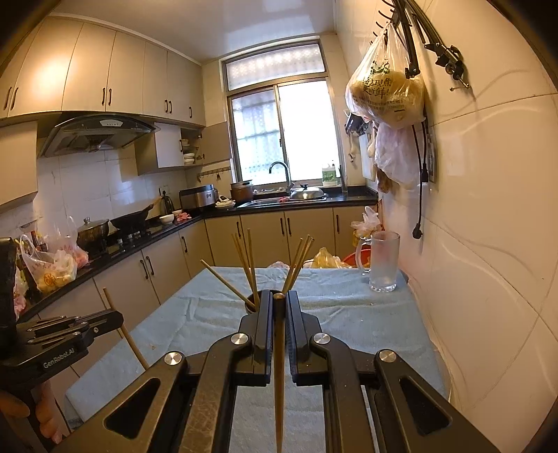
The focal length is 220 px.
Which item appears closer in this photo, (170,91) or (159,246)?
(159,246)

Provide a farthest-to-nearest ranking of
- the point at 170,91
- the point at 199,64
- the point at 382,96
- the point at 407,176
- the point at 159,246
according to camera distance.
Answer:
the point at 199,64, the point at 170,91, the point at 159,246, the point at 407,176, the point at 382,96

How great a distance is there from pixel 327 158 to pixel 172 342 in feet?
6.703

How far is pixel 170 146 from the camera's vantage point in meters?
1.659

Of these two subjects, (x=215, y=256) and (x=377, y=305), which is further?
(x=215, y=256)

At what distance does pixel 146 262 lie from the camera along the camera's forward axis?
1.169m

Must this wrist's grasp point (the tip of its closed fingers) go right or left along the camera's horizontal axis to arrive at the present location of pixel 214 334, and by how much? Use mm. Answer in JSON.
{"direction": "left", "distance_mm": 140}

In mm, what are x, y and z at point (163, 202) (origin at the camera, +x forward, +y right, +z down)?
(1901, -1105, -371)

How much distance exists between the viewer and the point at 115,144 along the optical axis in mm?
1246

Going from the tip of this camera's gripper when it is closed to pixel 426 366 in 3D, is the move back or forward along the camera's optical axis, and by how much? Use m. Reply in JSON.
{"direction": "forward", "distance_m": 0.131}

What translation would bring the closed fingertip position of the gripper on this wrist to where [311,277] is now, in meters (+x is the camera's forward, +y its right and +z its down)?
(0.524, 0.114, 0.078)

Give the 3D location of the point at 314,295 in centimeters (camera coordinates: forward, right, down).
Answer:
(55.6, 10.7, 14.7)

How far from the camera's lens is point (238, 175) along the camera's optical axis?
2.260 meters

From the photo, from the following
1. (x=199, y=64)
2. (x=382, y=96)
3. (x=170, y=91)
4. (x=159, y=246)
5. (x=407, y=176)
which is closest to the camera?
(x=382, y=96)

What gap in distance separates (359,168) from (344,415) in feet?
6.770

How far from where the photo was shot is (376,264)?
0.512 m

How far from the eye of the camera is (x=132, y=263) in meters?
1.052

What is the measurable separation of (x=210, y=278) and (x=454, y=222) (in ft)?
2.550

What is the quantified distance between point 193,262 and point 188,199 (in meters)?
0.560

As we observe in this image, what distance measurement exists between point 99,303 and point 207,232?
1.165 m

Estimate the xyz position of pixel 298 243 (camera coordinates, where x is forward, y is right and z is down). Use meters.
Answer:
(1.662, 0.179, 0.021)

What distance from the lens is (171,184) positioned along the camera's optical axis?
208.3cm

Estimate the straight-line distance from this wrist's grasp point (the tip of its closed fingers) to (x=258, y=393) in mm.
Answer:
271

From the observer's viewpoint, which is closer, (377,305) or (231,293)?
(377,305)

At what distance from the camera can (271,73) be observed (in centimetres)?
185.9

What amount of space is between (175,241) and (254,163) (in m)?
1.262

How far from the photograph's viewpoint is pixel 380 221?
1.271m
